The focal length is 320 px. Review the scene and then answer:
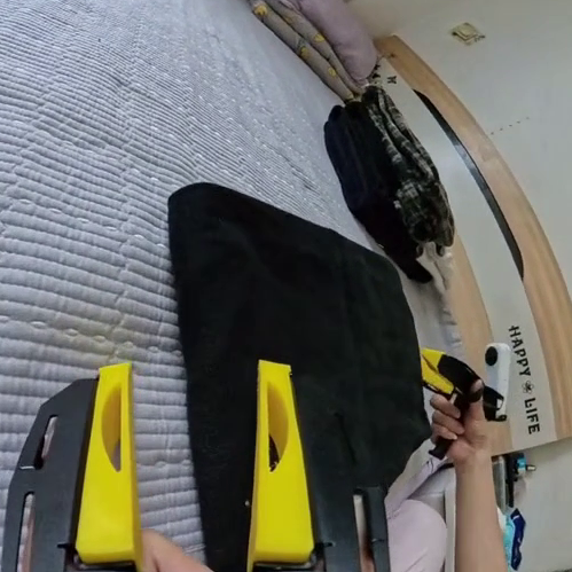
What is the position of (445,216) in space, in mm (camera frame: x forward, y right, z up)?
(913, 468, 215)

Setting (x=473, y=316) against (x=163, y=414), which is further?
(x=473, y=316)

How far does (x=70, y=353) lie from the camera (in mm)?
160

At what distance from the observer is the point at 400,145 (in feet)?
2.924

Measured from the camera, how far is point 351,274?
410mm

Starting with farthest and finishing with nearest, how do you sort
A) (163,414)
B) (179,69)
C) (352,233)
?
(352,233), (179,69), (163,414)

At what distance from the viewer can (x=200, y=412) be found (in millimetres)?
202

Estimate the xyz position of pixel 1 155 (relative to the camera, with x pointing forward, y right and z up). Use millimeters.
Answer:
(164, -189, 107)

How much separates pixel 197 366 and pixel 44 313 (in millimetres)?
109

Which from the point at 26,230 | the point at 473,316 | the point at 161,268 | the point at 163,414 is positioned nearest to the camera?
the point at 26,230

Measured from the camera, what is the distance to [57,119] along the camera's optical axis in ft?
0.726

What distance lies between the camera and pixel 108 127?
266mm

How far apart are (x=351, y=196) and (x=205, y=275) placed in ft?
2.357

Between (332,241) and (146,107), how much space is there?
0.271 metres

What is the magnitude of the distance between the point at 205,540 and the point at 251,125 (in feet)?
2.052

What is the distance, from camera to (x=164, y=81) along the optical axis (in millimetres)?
398

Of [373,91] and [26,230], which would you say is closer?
[26,230]

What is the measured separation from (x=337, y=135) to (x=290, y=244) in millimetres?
800

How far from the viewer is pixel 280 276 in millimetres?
309

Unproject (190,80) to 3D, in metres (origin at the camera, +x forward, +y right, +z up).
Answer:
(0.466, -0.130, 0.340)

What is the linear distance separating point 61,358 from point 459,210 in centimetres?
173.6

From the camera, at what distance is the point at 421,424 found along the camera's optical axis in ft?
1.548

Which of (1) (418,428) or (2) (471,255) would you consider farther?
(2) (471,255)
